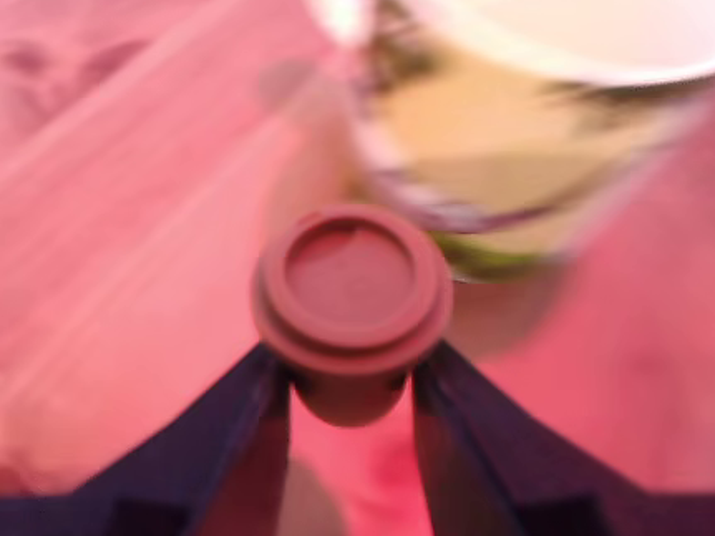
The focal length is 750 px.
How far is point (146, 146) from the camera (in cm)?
21.2
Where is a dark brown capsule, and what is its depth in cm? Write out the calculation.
Pixel: (352, 297)
Endpoints: (291, 365), (423, 233)
Span in pixels = √((423 − 291)² + (365 − 233)²) = 187 px
Actual span ≈ 2.6 cm
Distance = focal length × actual span / span in pixels = 750 × 2.6 / 187 = 10.4 cm
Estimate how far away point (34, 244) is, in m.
0.190
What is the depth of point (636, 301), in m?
0.199
